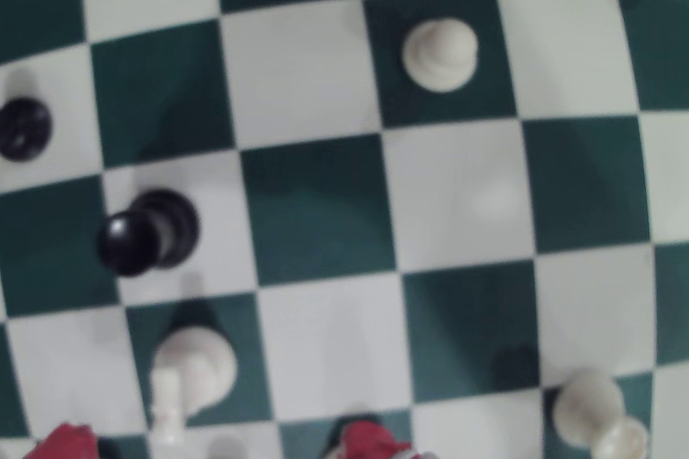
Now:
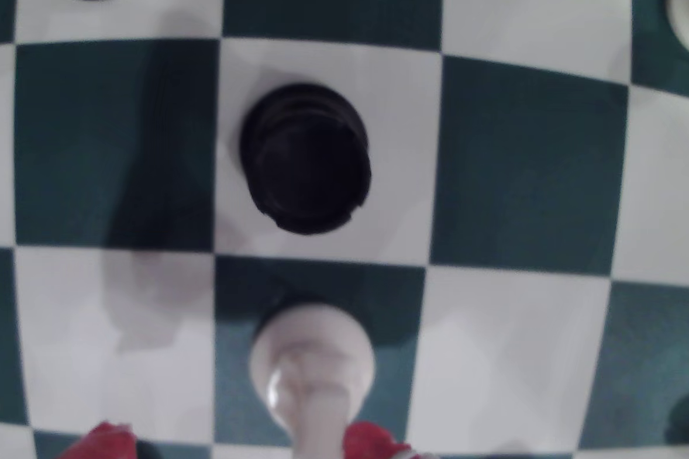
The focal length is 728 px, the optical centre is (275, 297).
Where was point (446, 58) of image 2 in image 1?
[241, 152]
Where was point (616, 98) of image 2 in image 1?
[372, 144]
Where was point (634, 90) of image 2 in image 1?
[386, 134]
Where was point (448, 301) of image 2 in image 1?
[279, 310]
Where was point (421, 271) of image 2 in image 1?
[254, 293]
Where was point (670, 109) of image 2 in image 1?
[422, 137]
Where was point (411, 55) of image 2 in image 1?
[218, 155]
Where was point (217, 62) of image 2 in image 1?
[102, 188]
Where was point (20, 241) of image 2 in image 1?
[9, 317]
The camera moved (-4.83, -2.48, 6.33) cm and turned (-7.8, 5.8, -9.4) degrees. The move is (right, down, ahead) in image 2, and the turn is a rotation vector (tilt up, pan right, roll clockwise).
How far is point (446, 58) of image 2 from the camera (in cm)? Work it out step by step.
Same point in image 1: (241, 152)
Lens distortion: too large to triangulate
Depth by eye ~ 11.4 cm
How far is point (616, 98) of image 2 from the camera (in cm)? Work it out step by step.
Same point in image 1: (372, 144)
Lens distortion: too large to triangulate
Depth by eye ~ 11.4 cm
